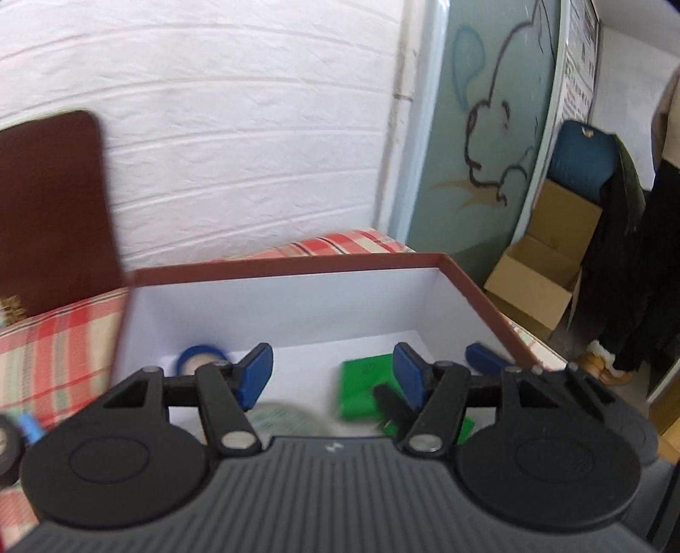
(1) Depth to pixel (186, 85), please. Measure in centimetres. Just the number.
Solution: 31.5
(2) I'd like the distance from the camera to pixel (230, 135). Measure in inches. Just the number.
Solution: 15.4
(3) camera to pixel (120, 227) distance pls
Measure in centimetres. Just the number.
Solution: 34.8
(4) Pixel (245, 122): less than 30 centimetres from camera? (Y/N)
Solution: N
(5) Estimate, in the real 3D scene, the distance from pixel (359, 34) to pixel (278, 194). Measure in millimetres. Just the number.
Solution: 309
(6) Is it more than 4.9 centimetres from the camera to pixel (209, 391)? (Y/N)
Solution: Y
